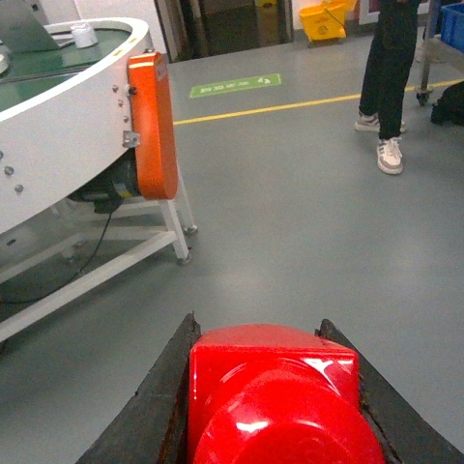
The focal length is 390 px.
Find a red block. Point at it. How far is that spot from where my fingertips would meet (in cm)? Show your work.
Where the fingertips would meet: pixel (255, 329), depth ≈ 10.1 cm
Red block: pixel (275, 389), depth ≈ 6.4 cm
Ahead = object depth - fingertip depth = 6.4 - 10.1 = -3.7 cm
Right of the fingertips ≈ 0.0 cm
Down from the fingertips ≈ 0.2 cm
Total distance = sqrt(ahead^2 + right^2 + down^2) = sqrt((-3.7)^2 + 0.0^2 + 0.2^2) = 3.7 cm
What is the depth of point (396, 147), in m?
1.970
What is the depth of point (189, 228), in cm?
181.4
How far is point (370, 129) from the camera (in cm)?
230.4
